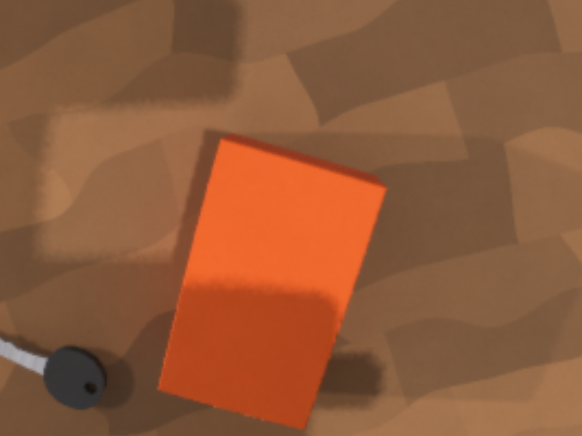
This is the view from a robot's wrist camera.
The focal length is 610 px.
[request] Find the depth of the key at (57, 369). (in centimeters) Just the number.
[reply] 16.9
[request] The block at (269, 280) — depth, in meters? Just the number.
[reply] 0.142
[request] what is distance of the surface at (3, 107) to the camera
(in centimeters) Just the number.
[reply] 15.7
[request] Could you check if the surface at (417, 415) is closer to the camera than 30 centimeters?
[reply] yes
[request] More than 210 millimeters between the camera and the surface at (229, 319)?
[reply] no
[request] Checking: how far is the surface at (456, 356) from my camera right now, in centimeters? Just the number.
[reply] 16.9
